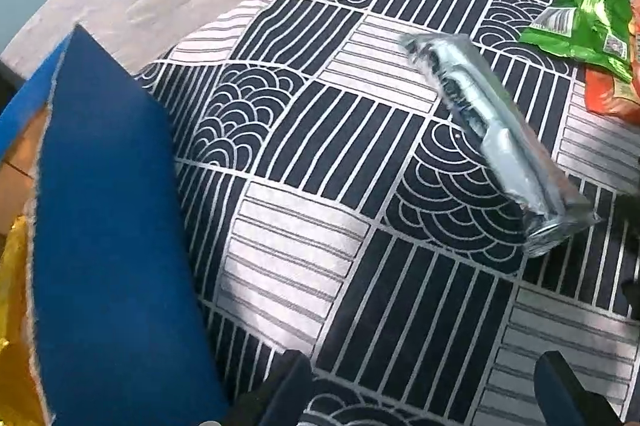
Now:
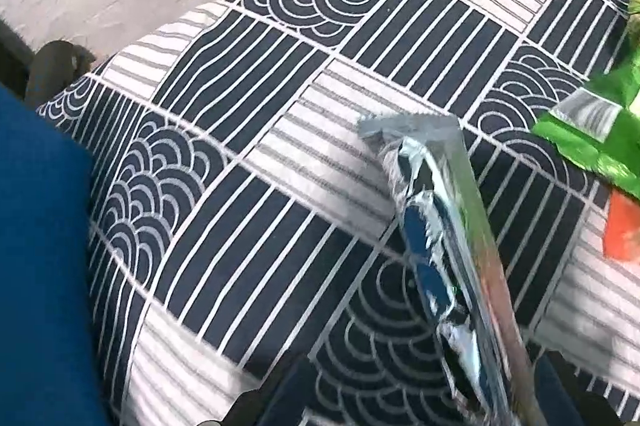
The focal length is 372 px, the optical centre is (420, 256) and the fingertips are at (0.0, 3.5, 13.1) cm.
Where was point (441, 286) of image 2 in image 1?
[481, 117]
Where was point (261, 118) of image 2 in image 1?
[324, 54]
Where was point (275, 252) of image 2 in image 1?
[353, 128]
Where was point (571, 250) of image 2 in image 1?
[568, 109]
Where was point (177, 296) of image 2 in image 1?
[277, 167]
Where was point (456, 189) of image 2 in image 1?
[477, 65]
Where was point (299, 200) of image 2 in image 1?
[365, 96]
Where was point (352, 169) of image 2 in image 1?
[399, 75]
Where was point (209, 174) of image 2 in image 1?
[293, 88]
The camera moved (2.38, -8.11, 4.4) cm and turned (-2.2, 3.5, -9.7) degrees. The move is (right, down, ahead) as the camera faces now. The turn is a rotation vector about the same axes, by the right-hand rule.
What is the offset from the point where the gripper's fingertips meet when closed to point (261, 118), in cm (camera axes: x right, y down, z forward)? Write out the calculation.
Same point in image 1: (324, 54)
Lens distortion: too large to triangulate
Depth by eye ≈ 15.1 cm
Right of the camera ≈ -7.2 cm
Down from the camera ≈ -6.3 cm
From the fingertips = (right, down, depth) - fingertips = (-7.2, -6.3, 15.1) - (0.0, 3.5, 13.1) = (-7.2, -9.8, 2.0) cm
Between the fingers? no
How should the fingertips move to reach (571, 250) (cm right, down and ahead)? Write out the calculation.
Same point in image 1: (568, 109)
Lens distortion: too large to triangulate
Depth by eye ≈ 16.4 cm
Right of the camera ≈ 7.1 cm
Down from the camera ≈ -0.3 cm
From the fingertips = (right, down, depth) - fingertips = (7.1, -0.3, 16.4) - (0.0, 3.5, 13.1) = (7.1, -3.8, 3.3) cm
Between the fingers? no
